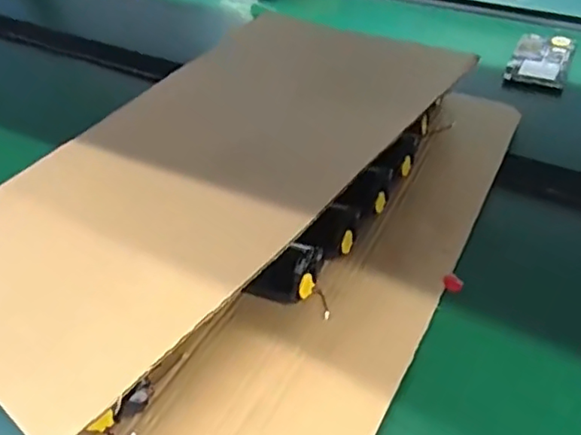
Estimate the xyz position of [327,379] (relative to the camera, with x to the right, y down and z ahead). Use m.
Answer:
(0.026, 0.115, 0.426)

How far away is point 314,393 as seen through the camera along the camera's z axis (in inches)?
16.44

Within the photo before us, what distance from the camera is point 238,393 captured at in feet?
1.374

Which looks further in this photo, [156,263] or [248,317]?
[156,263]

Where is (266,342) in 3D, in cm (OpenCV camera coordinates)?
(-1.9, 9.3, 44.6)

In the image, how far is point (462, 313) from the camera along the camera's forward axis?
0.471 m

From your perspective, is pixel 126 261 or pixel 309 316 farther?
pixel 126 261

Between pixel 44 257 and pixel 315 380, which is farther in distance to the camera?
pixel 44 257

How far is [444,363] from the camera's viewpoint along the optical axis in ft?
1.445

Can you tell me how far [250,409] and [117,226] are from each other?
0.249 m

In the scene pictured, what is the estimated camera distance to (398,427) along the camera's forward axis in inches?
15.87

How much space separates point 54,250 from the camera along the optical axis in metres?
0.545

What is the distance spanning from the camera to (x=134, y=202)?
0.582m

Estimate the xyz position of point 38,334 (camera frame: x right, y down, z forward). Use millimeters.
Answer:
(-224, 104, 518)

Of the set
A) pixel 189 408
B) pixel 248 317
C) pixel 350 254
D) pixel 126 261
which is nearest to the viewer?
pixel 189 408

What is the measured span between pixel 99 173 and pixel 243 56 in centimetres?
19.5

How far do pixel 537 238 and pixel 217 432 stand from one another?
31.8cm

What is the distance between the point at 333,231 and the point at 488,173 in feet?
0.615

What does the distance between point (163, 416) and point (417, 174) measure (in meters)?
0.325

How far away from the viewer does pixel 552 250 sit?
50.9 centimetres

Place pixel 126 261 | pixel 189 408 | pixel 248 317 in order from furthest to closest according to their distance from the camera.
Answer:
1. pixel 126 261
2. pixel 248 317
3. pixel 189 408

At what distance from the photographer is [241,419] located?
40.5 cm

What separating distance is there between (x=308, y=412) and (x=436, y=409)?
88 mm
